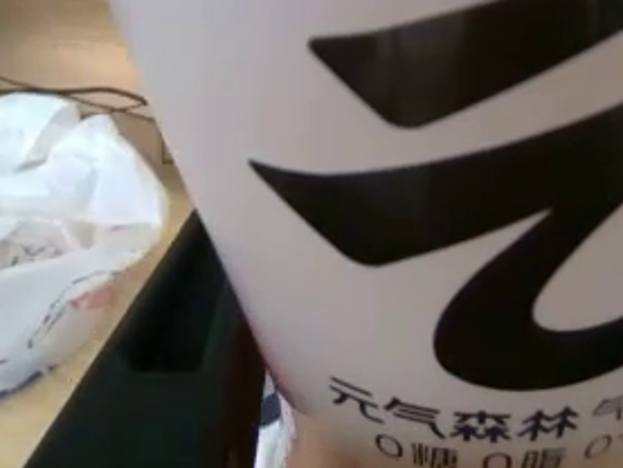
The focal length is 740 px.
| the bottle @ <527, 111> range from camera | 2 inches |
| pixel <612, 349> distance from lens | 3 inches |
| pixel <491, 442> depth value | 3 inches |
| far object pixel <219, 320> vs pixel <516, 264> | Pixel <219, 320> |
